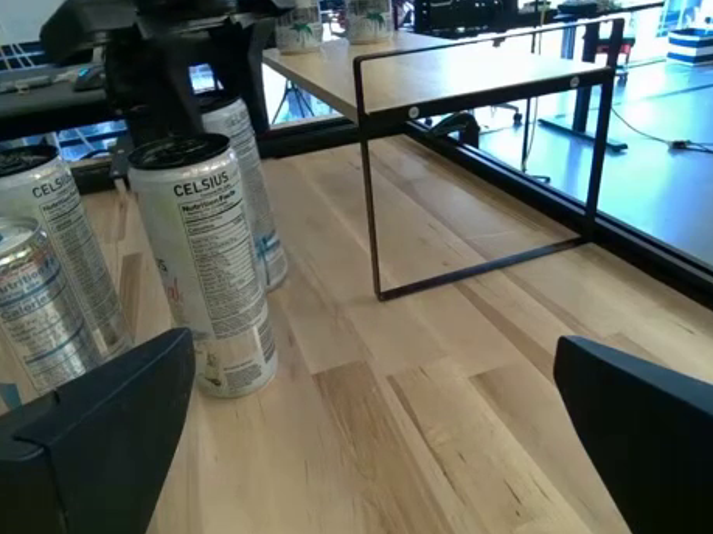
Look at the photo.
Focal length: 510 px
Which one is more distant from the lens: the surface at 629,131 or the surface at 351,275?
surface at 629,131
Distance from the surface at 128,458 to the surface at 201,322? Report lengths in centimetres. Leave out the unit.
21.9
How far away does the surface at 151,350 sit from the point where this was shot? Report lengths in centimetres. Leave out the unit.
8.8
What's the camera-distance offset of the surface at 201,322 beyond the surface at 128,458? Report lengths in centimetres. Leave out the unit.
21.2
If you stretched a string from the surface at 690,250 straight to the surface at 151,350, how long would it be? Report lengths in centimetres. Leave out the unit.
238.9
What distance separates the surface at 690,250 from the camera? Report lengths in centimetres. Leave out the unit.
204.3
